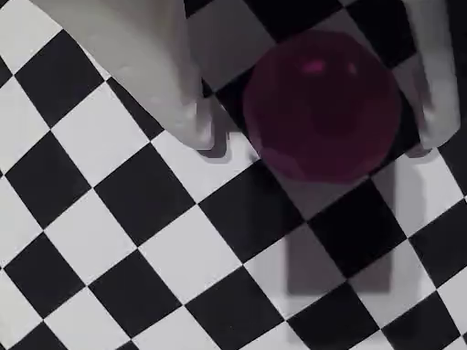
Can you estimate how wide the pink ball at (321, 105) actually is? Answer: About 3.2 cm.
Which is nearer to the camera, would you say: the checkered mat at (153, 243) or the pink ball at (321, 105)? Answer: The pink ball.
